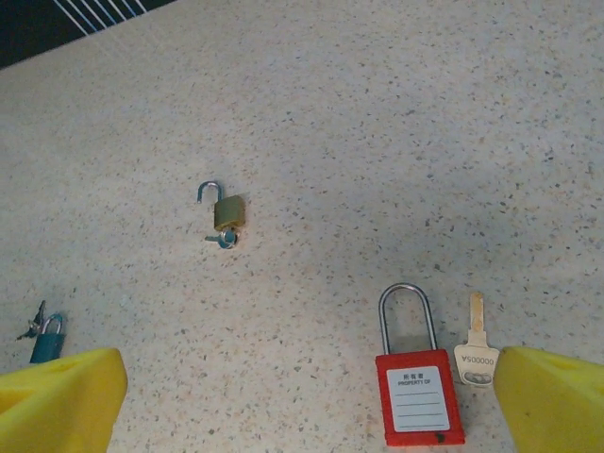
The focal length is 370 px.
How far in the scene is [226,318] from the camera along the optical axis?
0.892 ft

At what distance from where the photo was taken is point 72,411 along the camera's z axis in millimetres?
75

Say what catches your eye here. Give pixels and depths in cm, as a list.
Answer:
- silver key (477, 354): 20.5 cm
- small brass padlock (228, 211): 29.8 cm
- red padlock (420, 406): 18.8 cm
- teal padlock (47, 342): 31.1 cm

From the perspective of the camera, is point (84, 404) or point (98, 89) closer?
point (84, 404)

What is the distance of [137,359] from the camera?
0.284 metres

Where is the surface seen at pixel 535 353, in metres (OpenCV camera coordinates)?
(0.053, 0.028, 0.083)

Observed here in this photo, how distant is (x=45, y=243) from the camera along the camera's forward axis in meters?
0.383

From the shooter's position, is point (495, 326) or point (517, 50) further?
point (517, 50)

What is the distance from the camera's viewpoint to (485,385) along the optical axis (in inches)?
7.82

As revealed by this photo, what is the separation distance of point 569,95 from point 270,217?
0.749 ft

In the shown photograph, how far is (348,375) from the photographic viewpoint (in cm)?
22.6

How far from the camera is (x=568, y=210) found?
22.0 cm

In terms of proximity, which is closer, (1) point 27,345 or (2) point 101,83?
(1) point 27,345

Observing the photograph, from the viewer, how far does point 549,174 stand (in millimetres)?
233

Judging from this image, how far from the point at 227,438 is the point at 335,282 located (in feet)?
0.400

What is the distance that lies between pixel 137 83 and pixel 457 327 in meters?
0.442

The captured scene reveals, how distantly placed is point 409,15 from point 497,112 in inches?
5.48

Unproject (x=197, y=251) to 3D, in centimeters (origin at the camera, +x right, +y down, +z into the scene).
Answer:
(-8.8, 1.8, 30.7)
